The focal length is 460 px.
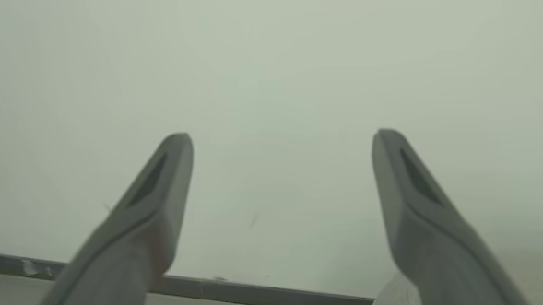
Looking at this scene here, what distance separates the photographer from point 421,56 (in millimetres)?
648

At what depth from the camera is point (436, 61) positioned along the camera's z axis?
64.8 cm

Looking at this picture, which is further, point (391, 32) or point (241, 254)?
point (241, 254)

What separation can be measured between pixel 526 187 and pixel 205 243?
22.11 inches

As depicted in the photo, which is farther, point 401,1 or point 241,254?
point 241,254

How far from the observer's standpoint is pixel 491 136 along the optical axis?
68.4 cm

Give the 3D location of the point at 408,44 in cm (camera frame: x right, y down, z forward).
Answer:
(19.1, -15.0, 64.4)

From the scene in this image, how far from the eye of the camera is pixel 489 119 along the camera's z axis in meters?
0.672

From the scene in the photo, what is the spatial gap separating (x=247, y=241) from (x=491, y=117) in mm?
464

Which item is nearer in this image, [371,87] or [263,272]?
[371,87]

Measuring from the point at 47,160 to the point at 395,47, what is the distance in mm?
649

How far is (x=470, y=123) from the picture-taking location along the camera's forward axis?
0.680 meters

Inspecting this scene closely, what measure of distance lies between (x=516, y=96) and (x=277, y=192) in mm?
394

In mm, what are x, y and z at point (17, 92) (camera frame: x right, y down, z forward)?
(-450, -106, 790)

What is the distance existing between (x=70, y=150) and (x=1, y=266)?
14.77 inches

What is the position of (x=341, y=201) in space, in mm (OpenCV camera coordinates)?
(120, 84, 778)

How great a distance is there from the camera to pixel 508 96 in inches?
25.66

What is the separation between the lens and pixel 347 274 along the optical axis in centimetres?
84.5

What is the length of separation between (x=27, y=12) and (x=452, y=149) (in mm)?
708

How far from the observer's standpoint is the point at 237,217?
0.828 m

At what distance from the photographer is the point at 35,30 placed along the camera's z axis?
73.4 centimetres
